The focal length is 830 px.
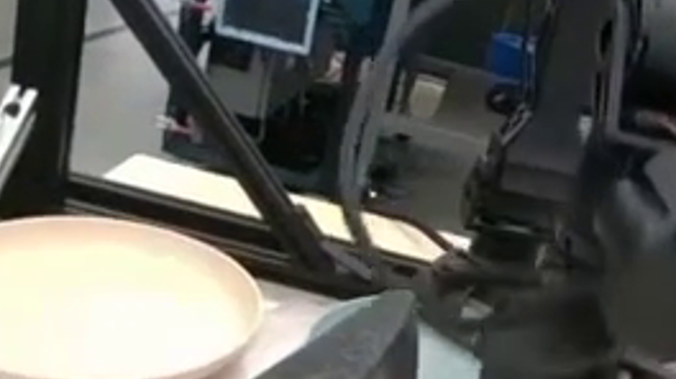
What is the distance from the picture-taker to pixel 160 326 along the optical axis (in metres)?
0.56

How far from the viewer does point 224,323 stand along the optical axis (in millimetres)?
554

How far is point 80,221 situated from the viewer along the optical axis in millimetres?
615

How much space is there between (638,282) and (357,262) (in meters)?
0.37

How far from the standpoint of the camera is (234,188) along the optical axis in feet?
2.61

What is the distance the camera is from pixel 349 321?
9.7cm

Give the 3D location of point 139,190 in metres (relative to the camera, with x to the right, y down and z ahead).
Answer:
(-0.159, 0.001, 0.731)

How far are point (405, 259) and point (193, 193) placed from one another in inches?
7.90

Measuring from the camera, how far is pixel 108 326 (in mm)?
554

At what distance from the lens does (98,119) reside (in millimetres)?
3112

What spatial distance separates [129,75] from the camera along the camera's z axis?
360.8 centimetres

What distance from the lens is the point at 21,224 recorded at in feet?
1.95

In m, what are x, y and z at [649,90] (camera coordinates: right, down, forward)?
(0.133, -0.042, 0.336)

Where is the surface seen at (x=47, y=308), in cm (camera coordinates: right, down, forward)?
(-17.5, 7.4, 55.7)
